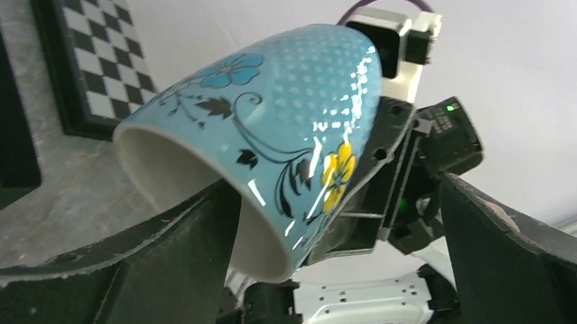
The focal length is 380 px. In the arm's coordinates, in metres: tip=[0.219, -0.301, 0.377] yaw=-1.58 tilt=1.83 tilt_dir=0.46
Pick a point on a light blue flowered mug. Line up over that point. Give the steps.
Light blue flowered mug: pixel (260, 124)
Where the gripper would land: (338, 184)
Error right in the picture ≈ -0.039 m
Error up in the picture ≈ -0.019 m, after correcting for the viewing angle (in raw pixels, the point is above the landing spot)
Picture right, in the arm's axes = (cos(yaw), sin(yaw)) = (cos(-1.58), sin(-1.58)) = (-0.009, -1.000)
Picture up, in the arm's axes = (-sin(yaw), cos(yaw)) = (1.000, -0.009)
Move = error right × picture right + error up × picture up = -0.039 × (-0.009, -1.000) + (-0.019) × (1.000, -0.009) = (-0.019, 0.039) m
New position = tip + move = (0.219, -0.301) + (-0.019, 0.039) = (0.200, -0.262) m
Length of the move = √((-0.019)² + 0.039²) = 0.043 m
Lined up to begin with (within 0.02 m)? 0.043 ≥ 0.02, so no
